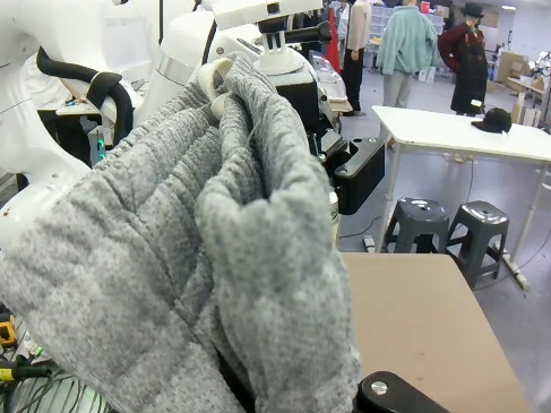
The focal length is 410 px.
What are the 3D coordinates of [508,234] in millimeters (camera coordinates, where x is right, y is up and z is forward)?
(1730, -205, 2709)

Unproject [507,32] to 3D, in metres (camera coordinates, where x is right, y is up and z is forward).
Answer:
(3.644, 2.762, 5.345)

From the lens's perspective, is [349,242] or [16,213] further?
[349,242]

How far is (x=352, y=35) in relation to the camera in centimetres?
463.5

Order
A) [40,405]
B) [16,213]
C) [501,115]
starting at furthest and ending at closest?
[501,115]
[40,405]
[16,213]

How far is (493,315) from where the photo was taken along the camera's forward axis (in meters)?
1.973

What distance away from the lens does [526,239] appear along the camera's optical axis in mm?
2662

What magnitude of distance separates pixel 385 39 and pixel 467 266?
2.353 meters

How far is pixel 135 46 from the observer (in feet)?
7.020

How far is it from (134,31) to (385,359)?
7.109ft

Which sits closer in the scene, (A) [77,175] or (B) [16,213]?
(B) [16,213]

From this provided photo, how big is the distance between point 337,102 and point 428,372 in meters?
1.823

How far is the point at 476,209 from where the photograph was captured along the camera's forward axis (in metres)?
2.162

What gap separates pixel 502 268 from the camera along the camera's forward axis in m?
2.359

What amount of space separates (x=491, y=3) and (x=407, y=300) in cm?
634.0

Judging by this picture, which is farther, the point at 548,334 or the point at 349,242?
the point at 349,242

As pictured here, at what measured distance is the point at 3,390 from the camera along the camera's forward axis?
2.088ft

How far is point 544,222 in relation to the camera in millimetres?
2890

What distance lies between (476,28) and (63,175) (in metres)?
3.973

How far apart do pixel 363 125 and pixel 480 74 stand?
5.150 ft

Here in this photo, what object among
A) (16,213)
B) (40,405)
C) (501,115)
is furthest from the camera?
(501,115)

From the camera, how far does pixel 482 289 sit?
85.68 inches

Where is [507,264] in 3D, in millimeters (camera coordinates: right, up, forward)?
(1501, -369, 2349)
